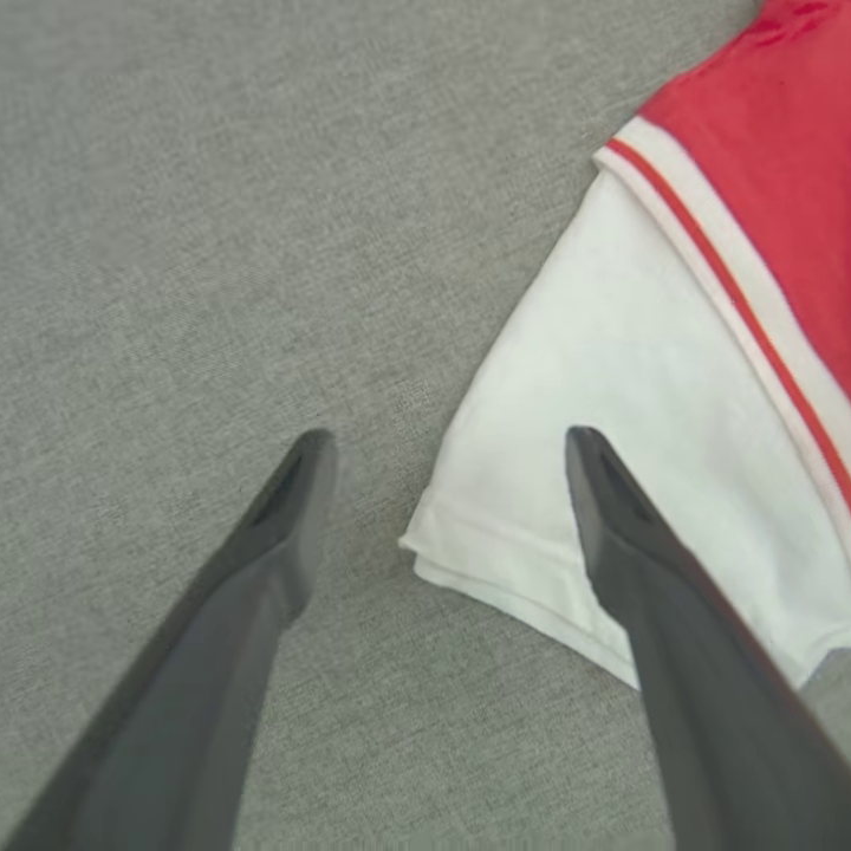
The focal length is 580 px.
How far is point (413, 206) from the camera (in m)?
0.156
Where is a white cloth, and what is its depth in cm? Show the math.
Location: (616, 356)
Opposite edges: (486, 360), (839, 542)
Apparent span = sqrt((839 - 486)^2 + (542 - 360)^2) = 397 px
Actual span: about 10.7 cm
Depth = focal length * actual span / apparent span = 580 * 10.7 / 397 = 15.6 cm
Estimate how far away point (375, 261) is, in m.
0.156
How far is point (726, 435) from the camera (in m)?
0.153
